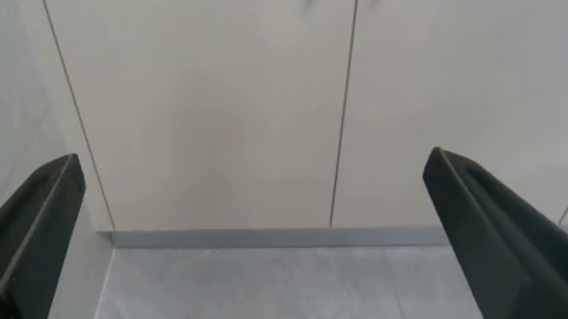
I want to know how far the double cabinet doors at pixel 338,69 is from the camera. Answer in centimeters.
Close to 64.3 centimeters.
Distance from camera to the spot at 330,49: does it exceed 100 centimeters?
No.
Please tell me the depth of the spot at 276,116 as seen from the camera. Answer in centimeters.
Around 68.3 centimeters.
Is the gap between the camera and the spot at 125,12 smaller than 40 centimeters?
No.
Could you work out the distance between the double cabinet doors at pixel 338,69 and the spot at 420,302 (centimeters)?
I'd say 47.4 centimeters.
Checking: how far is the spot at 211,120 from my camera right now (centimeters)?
Around 67.9 centimeters.
